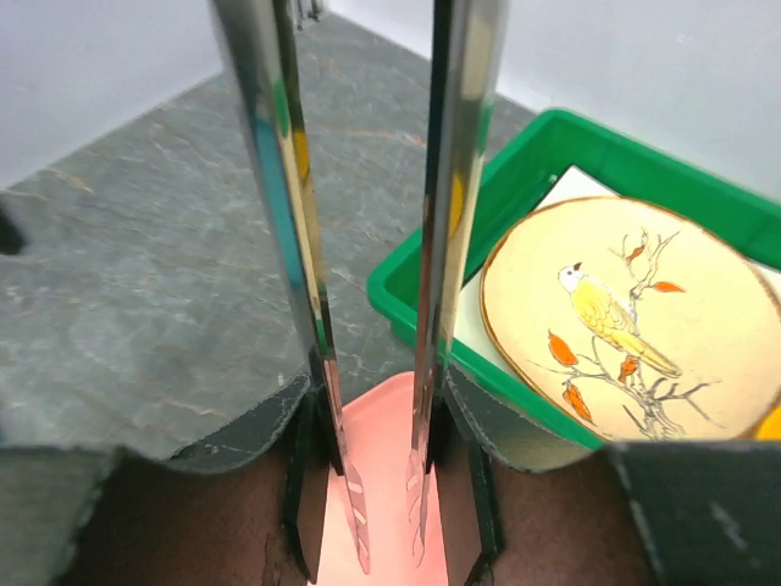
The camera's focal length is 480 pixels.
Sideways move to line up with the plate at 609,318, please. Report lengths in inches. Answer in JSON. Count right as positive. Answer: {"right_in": 6.2}
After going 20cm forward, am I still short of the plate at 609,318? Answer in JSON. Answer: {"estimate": false}
